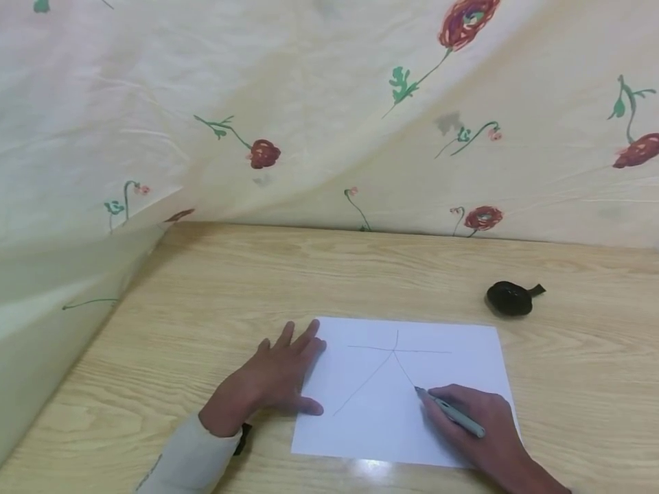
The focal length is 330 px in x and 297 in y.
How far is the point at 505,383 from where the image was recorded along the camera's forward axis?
0.448 meters

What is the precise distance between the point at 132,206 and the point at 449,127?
50.7 cm

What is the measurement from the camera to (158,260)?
681 millimetres

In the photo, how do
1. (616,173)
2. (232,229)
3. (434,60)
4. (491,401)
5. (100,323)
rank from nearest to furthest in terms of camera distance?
1. (491,401)
2. (434,60)
3. (616,173)
4. (100,323)
5. (232,229)

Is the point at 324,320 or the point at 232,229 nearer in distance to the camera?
the point at 324,320

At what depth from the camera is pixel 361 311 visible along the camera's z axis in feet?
1.834

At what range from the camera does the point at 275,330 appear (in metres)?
0.548

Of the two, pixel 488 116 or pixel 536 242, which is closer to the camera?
pixel 488 116

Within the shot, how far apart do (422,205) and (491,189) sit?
130 mm

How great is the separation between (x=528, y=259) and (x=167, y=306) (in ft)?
2.184

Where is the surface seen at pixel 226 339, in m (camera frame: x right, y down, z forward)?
(-0.167, 0.168, 0.550)

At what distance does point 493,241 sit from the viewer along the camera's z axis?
62.9 cm

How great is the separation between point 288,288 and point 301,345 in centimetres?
14.5

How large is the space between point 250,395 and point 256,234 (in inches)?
16.15

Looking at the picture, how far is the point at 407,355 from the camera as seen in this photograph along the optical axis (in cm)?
49.2

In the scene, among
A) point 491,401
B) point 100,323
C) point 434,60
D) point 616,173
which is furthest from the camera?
point 100,323

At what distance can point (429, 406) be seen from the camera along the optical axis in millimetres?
406

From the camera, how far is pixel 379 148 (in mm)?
542

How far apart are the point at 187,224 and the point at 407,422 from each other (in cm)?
61.9

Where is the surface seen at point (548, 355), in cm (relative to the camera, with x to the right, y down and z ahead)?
(33.2, 18.3, 46.6)

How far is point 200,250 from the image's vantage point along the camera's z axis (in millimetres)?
691

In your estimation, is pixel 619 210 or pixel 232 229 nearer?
pixel 619 210

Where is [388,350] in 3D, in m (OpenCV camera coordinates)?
(0.093, 0.180, 0.502)
